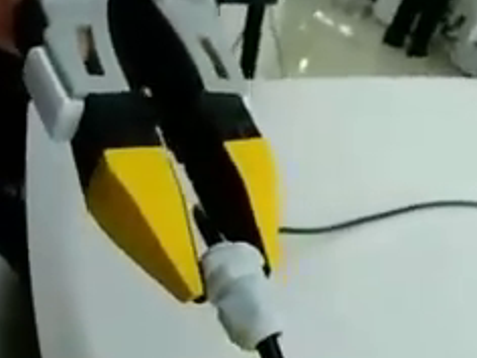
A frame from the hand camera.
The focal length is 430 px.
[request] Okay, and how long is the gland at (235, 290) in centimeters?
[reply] 3.2 centimeters.
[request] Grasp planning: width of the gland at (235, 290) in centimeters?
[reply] Something like 1.8 centimeters.
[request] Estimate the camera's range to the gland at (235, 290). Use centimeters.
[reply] Depth: 12.1 centimeters.
